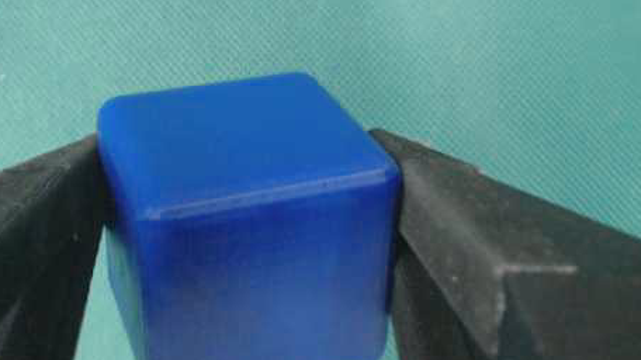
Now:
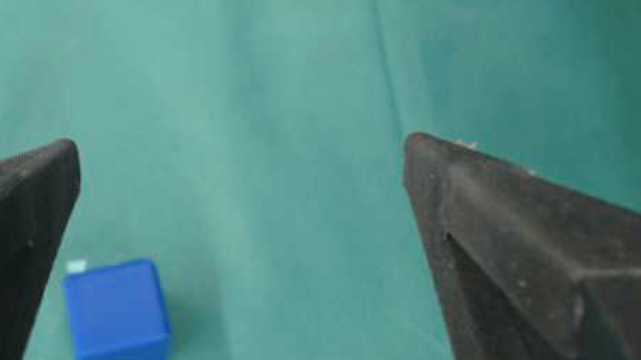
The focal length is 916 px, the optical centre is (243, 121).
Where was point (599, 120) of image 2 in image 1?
out of view
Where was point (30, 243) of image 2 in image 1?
on the gripper
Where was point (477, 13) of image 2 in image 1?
out of view
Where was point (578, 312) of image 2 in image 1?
on the gripper
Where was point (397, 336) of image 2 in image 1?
out of view
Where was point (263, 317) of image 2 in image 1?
out of view
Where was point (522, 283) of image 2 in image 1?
on the gripper
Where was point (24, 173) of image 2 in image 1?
on the gripper
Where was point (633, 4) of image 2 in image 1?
out of view
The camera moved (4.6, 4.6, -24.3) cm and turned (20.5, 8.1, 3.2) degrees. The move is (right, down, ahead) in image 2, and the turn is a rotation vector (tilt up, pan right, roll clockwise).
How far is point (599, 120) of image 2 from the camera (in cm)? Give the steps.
Same point in image 1: out of view, so can't triangulate
Estimated depth ≈ 50.5 cm
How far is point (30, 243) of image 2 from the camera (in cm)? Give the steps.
Same point in image 1: it moves with the camera, so can't triangulate
Estimated depth ≈ 13.3 cm
